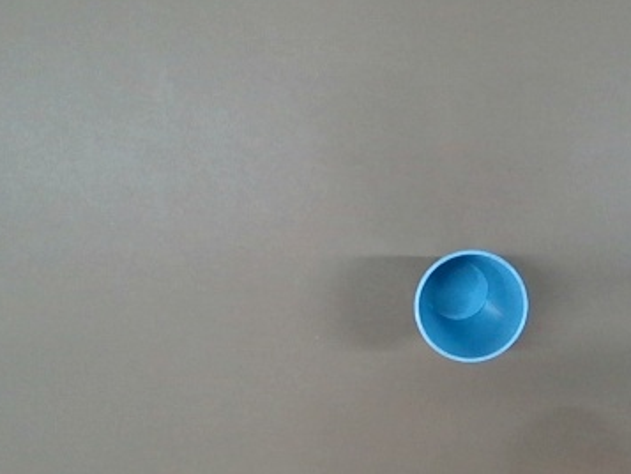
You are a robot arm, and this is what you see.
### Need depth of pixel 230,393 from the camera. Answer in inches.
24.3 inches

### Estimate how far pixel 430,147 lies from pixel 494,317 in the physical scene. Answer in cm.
15.7 centimetres

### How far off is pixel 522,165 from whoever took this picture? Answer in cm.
59.0 centimetres

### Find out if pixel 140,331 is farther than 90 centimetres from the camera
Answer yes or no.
no

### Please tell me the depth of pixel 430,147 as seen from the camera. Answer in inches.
23.5 inches

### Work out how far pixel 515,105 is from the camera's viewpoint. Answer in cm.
58.9 centimetres

